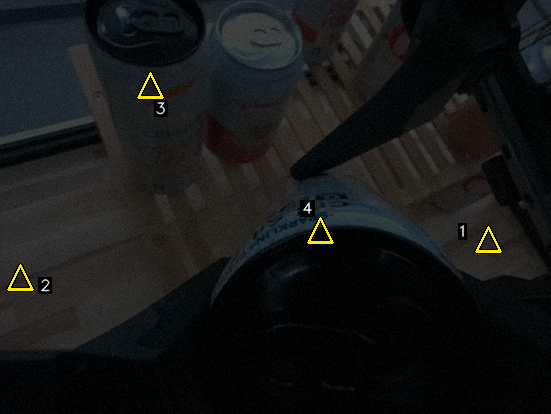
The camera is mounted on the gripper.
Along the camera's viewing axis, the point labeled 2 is 42 cm out.
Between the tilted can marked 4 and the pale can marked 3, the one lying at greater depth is the pale can.
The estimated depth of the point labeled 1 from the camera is 58 cm.
